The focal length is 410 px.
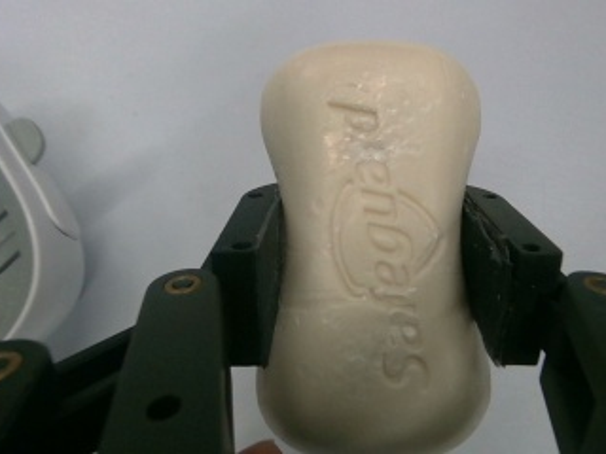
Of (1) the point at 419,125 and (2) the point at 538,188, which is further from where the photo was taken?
(2) the point at 538,188

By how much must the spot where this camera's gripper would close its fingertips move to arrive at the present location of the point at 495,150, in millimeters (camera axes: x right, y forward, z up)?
(79, 86, 33)

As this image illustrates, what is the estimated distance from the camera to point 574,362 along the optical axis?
6.2 centimetres

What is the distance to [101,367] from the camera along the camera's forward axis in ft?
0.227

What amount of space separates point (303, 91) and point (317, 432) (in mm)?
63

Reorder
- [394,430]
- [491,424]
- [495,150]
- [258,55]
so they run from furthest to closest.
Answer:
[258,55]
[495,150]
[491,424]
[394,430]

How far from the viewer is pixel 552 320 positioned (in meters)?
0.068

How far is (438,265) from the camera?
3.00 inches

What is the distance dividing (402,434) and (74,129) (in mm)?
209

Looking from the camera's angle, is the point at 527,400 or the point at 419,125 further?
the point at 527,400

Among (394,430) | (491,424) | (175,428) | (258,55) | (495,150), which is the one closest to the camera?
(175,428)

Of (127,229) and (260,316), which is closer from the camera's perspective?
(260,316)

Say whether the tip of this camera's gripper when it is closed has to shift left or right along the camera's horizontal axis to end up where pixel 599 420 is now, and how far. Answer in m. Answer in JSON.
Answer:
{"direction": "right", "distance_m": 0.024}

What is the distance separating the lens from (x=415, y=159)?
0.246 ft

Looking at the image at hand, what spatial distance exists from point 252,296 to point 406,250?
0.095 ft

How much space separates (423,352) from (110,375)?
5.3 centimetres

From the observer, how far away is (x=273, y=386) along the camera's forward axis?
0.081 metres

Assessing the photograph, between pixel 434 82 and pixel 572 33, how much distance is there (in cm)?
18.7

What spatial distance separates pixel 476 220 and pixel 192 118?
6.49 inches

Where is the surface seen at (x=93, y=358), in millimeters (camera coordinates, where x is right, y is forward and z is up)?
(-33, 69, -21)

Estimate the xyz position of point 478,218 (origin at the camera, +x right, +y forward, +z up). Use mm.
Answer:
(37, 83, 2)

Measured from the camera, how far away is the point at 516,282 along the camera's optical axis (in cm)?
6.8

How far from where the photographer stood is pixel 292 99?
0.255ft

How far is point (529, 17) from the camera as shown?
0.674 feet

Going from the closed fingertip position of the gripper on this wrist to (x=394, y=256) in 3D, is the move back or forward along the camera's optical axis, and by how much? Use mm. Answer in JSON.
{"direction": "back", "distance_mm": 31}

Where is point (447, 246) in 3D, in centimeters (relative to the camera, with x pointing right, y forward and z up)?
(2.8, 7.8, -0.4)

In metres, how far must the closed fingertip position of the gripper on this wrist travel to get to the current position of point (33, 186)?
0.119
